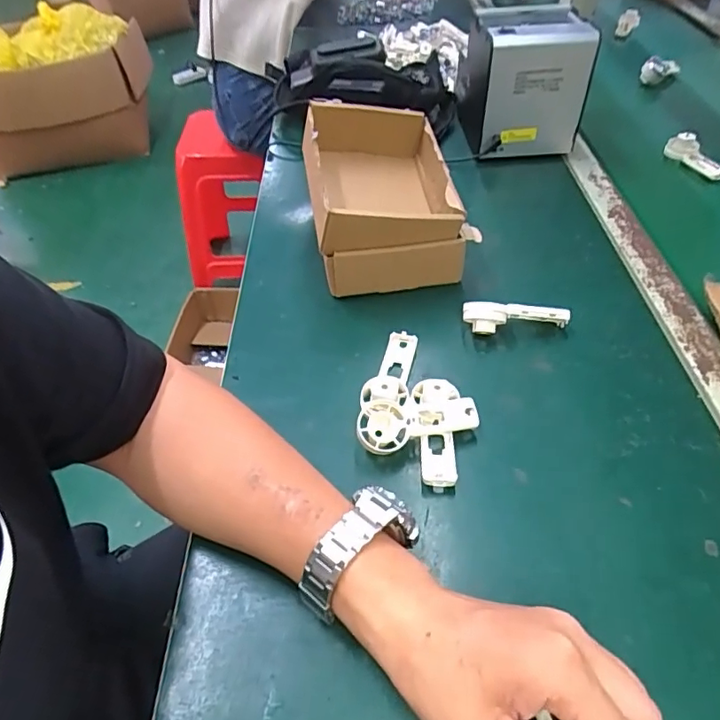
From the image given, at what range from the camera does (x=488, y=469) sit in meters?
0.40

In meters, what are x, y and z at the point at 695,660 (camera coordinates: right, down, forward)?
(0.194, 0.173, 0.308)

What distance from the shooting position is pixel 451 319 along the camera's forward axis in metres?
0.49

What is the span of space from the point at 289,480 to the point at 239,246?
1.64 meters

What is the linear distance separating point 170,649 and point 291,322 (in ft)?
0.96

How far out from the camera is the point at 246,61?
108.8cm

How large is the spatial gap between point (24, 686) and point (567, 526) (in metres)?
0.33

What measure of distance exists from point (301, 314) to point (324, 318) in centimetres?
2.5

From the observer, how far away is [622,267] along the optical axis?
55.8 cm

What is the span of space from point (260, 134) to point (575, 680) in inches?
48.16

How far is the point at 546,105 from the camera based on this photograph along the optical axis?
2.172 feet

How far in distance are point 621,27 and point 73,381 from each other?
1.29 m

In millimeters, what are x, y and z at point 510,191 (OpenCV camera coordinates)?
(187, -209, 663)

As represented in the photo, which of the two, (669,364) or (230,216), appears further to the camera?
(230,216)

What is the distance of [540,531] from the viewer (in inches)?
14.42

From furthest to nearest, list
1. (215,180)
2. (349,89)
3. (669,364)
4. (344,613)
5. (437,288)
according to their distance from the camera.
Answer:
(215,180) > (349,89) > (437,288) > (669,364) > (344,613)

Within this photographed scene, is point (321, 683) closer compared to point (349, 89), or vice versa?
point (321, 683)

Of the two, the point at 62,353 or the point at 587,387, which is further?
the point at 587,387

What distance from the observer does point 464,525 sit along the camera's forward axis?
37.6cm

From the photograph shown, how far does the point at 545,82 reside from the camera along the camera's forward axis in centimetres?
64.8

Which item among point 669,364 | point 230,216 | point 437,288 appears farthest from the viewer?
point 230,216

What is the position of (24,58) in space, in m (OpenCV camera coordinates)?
(-1.135, -1.021, 1.805)

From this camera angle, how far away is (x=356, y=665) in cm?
31.5
